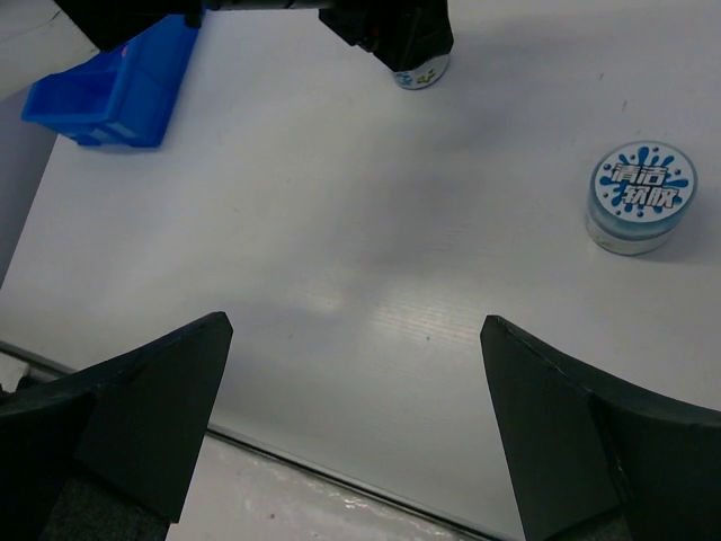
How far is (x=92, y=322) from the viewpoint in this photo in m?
0.59

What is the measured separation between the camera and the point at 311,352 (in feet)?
1.46

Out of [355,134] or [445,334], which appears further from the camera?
[355,134]

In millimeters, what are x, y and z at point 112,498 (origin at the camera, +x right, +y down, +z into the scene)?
(-50, 44, 84)

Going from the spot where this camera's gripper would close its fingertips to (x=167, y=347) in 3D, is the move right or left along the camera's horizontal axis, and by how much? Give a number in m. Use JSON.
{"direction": "left", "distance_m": 0.044}

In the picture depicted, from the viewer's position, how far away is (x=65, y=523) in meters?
0.07

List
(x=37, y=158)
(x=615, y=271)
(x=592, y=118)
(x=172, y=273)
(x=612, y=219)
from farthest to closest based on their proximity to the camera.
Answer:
(x=37, y=158) > (x=172, y=273) > (x=592, y=118) > (x=615, y=271) > (x=612, y=219)

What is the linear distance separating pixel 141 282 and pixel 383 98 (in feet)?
1.25

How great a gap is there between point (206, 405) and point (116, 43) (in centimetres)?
21.8

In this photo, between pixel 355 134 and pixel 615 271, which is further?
pixel 355 134

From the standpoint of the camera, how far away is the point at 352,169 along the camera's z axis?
47.8 cm

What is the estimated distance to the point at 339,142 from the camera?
19.45 inches

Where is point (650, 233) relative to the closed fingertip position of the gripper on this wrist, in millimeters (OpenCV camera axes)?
(197, -42, 150)

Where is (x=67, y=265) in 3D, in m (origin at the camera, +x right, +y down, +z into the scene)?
(-0.443, -0.003, 0.638)

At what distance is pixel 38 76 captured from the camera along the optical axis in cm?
23.6

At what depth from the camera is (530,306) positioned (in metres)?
0.37

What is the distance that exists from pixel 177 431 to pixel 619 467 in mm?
98

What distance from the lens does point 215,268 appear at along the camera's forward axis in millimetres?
521

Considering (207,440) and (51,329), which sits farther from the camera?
(51,329)

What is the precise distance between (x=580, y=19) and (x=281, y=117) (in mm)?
337

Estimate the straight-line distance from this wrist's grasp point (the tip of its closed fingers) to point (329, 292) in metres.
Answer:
0.30

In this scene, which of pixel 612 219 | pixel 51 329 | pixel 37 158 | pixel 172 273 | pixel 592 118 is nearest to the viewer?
pixel 612 219

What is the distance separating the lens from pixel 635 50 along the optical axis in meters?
0.39

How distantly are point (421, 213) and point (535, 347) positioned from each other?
1.086ft

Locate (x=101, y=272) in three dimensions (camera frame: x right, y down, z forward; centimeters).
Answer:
(-37.0, 0.7, 60.3)

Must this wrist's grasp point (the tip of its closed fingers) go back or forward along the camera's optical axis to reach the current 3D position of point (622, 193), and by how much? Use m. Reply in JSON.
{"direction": "forward", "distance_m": 0.149}

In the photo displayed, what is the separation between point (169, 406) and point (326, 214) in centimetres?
38.2
